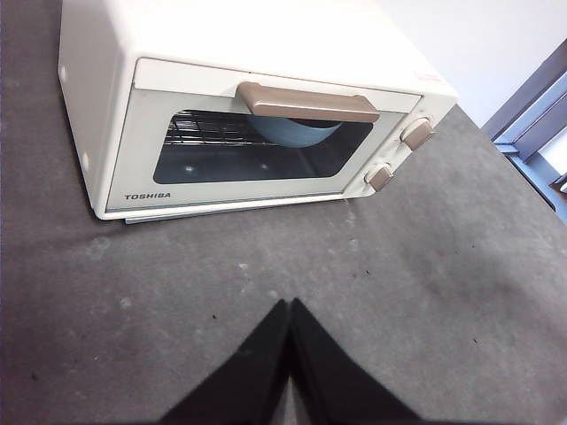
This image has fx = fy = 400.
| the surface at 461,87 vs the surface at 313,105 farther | The surface at 461,87. |
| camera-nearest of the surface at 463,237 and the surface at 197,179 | The surface at 197,179. |
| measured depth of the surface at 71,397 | 29.5 centimeters. |
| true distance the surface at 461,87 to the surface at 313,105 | 125.2 centimeters. |
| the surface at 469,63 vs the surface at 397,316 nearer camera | The surface at 397,316. |
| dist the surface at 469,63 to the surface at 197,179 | 122.5 centimeters. |
